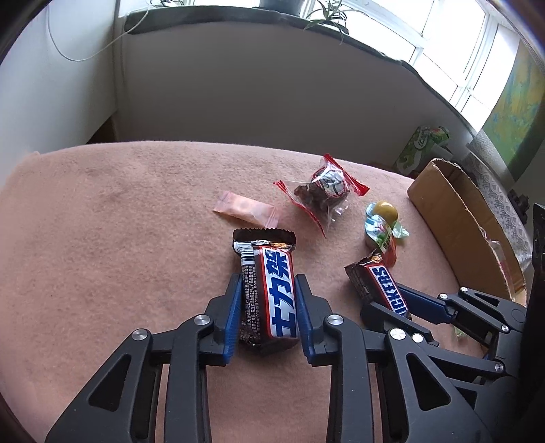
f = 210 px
Compute the depth of the point at <191, 383> in camera coordinates. In centimeters, please.
4.6 cm

which one closer to camera, the point at <131, 129> or the point at <383, 209>?
the point at <383, 209>

Camera distance of the point at <311, 340> (centimeters)?
7.2 cm

Say which is more distant from the camera: the point at <116, 175> or the point at <165, 136>.
the point at <165, 136>

The point at <165, 136> is how far from the point at <279, 121> (centimeters)?
37.9 cm

Distance of the point at <279, 121> from the lens (centimeters)?
61.5 cm

